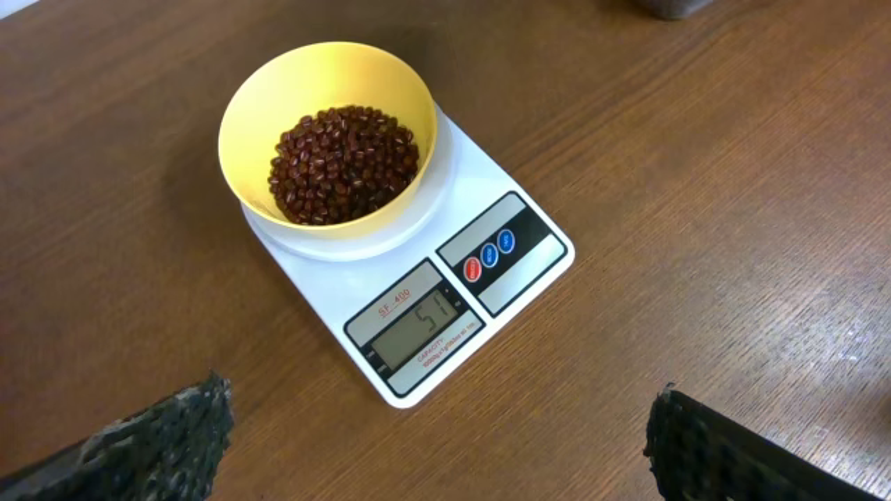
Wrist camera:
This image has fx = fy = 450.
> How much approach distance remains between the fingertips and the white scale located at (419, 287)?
17.0 cm more.
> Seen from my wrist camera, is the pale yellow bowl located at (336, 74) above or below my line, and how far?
The pale yellow bowl is 4.8 cm up.
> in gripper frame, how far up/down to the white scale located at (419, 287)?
Move 7.1 cm down.
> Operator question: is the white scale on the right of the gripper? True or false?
False.
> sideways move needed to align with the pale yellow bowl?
That's 6.9 cm to the left.
